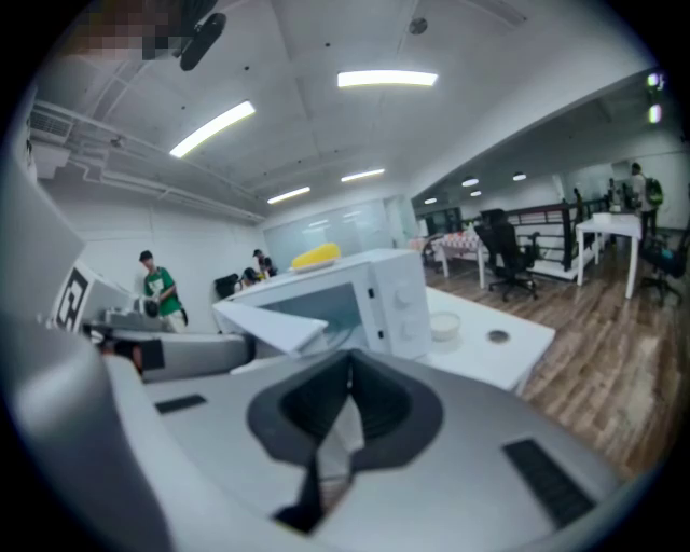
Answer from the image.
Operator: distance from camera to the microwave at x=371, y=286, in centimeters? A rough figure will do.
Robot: 33 cm
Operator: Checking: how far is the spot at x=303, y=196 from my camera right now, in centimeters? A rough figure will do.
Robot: 505 cm
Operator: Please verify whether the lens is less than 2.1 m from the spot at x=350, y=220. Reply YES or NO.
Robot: NO
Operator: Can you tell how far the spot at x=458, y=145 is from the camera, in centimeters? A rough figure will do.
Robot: 235 cm
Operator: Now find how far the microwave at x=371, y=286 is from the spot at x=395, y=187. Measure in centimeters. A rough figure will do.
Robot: 569 cm
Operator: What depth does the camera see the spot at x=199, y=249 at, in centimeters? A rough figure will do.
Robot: 268 cm
